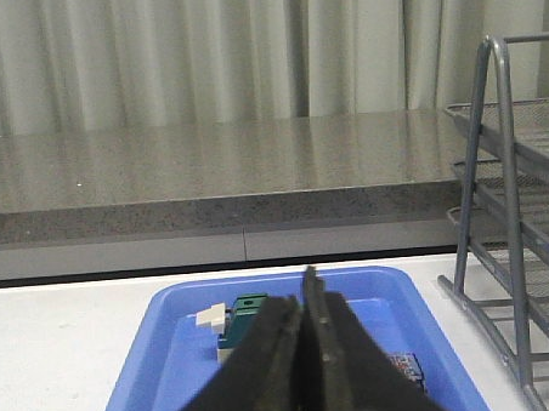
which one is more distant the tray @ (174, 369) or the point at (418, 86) The point at (418, 86) is further.
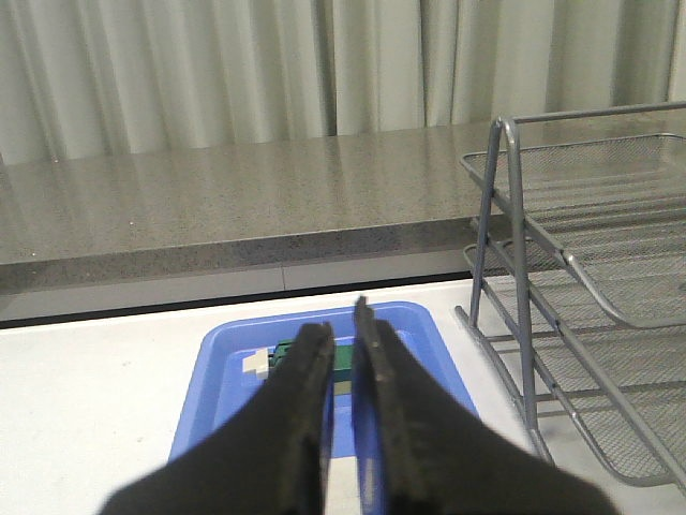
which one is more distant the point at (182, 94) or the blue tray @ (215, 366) The point at (182, 94) is further.
